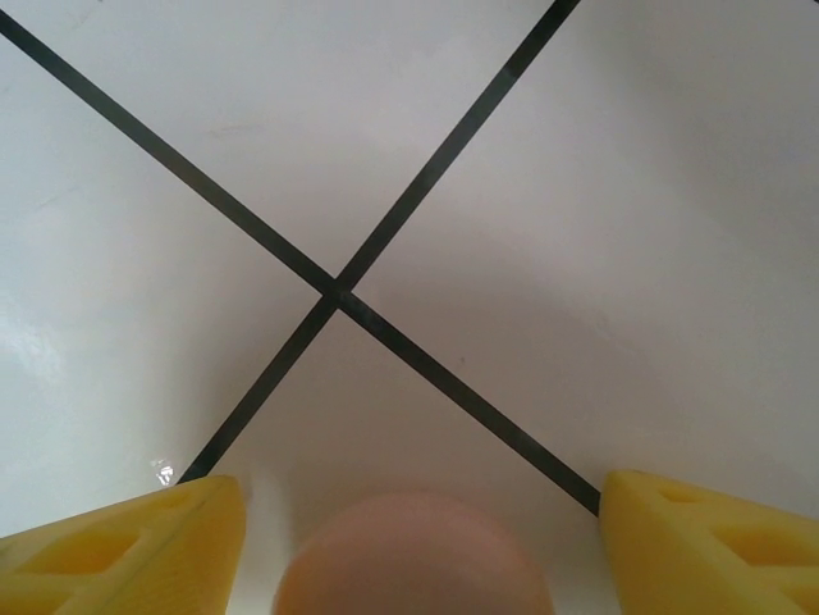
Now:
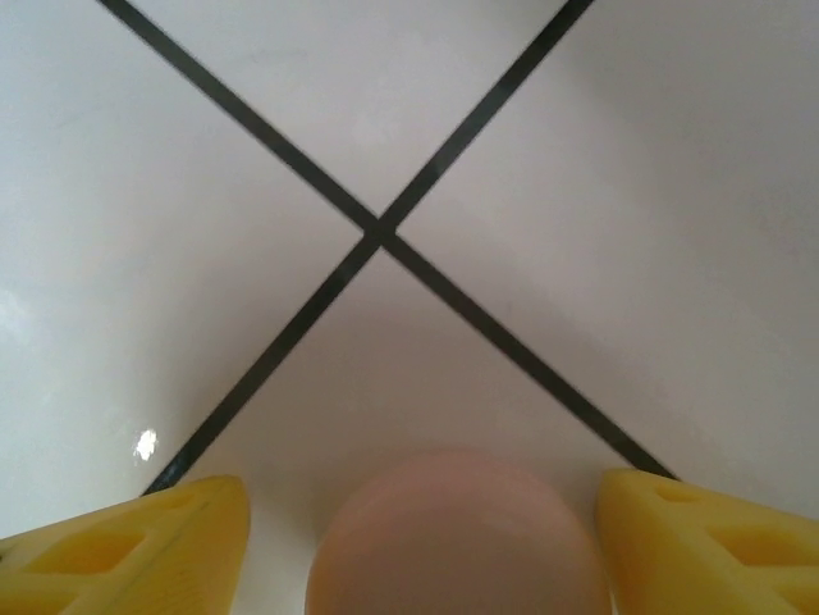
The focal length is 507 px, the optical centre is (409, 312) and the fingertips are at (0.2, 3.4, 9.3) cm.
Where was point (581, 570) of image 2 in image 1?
[523, 607]
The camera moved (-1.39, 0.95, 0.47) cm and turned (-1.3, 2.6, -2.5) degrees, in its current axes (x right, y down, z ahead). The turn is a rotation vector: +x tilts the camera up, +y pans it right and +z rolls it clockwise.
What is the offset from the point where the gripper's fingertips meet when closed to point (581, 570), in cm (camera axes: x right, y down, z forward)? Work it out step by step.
Match in image 1: (523, 607)
Lens distortion: small
Corrected for the turn = (523, 607) rotated by (1.3, -2.6, 2.5) degrees = (485, 593)
Parallax in x = 485 - 581 = -96 px
Pixels from centre = 485 - 409 = 76 px
Depth = (focal length * move right - pixels from centre * move ahead) / parallax = (507 * (-1.39) - 76 * 0.47) / (-96) = (-704.73 - 35.72) / (-96) = -740.45 / (-96) = 7.7 cm
Right of the camera = (x - centre x) * depth / focal length = (581 - 409) * 7.7 / 507 = 2.6 cm
Down from the camera = (y - centre y) * depth / focal length = (570 - 312) * 7.7 / 507 = 3.9 cm
Offset = (right, down, depth) - fingertips = (2.6, 3.9, 7.7) - (0.2, 3.4, 9.3) = (2.4, 0.5, -1.6) cm
Between the fingers? maybe
